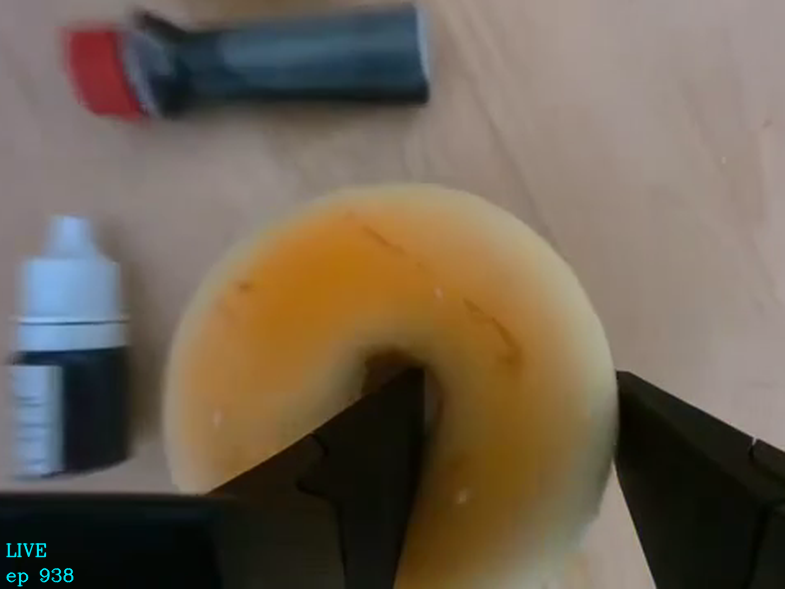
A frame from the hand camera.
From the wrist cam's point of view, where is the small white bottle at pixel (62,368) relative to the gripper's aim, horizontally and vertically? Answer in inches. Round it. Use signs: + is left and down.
+3, +0
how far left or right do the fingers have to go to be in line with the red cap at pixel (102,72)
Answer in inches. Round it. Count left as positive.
+3
